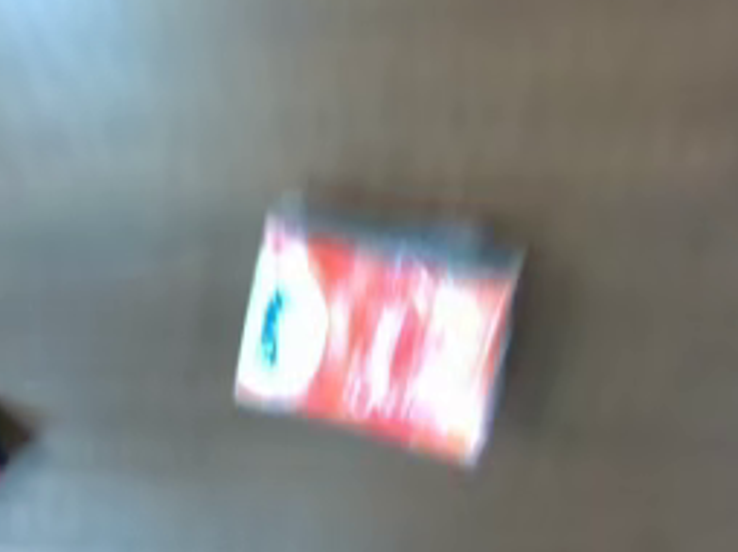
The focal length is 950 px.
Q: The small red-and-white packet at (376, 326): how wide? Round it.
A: Looks like 7 centimeters.
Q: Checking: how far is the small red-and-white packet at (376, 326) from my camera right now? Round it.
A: Around 25 centimeters.
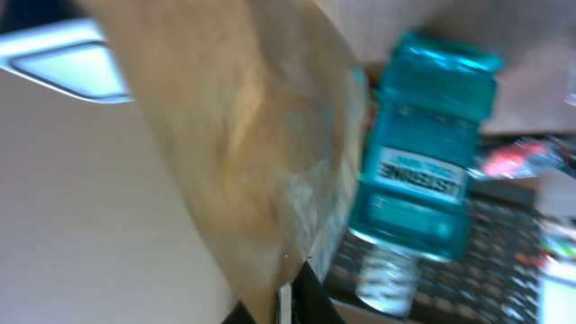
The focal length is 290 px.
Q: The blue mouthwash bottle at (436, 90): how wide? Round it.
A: Looks like 7 centimeters.
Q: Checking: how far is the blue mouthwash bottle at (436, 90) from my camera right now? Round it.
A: Around 19 centimeters.
